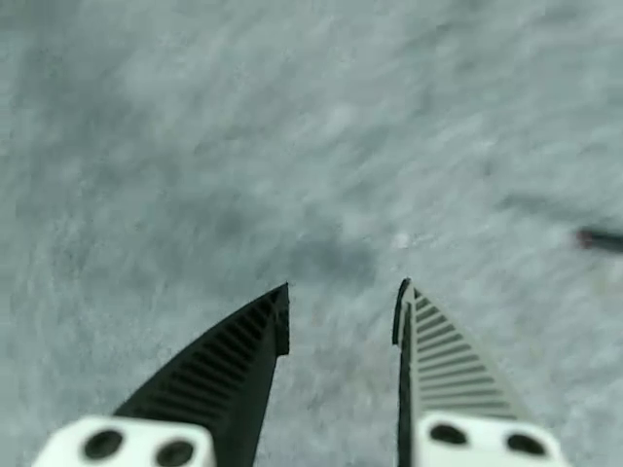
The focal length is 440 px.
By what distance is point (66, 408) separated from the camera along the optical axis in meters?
0.178

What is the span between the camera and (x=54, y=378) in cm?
17.6

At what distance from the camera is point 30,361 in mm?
177

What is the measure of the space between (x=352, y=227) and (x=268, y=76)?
0.171 feet

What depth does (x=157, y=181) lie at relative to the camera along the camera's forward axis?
0.147 meters

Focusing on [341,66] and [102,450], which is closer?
[102,450]

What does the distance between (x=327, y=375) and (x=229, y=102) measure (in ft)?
0.311

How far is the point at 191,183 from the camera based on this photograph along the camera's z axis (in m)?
0.145

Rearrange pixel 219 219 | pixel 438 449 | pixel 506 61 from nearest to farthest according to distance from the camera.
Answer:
pixel 438 449 < pixel 506 61 < pixel 219 219

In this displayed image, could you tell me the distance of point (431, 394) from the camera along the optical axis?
3.34 inches

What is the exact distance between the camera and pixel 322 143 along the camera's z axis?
0.435 feet

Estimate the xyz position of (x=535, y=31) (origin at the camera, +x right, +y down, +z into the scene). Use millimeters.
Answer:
(58, -53, 114)

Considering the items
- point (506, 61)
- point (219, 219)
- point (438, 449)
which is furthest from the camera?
point (219, 219)

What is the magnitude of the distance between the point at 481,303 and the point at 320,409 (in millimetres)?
66

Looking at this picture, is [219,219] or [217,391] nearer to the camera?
[217,391]

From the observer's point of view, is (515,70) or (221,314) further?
(221,314)

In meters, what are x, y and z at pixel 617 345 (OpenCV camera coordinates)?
(0.089, 0.032, 0.128)

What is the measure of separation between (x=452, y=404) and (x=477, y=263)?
5.8 cm

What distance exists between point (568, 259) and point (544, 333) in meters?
0.023

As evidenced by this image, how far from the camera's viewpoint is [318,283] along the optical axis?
0.143 meters

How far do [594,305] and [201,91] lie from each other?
0.132 metres

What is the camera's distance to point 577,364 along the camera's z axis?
0.430 ft

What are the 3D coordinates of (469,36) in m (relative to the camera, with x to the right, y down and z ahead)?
(0.042, -0.053, 0.118)
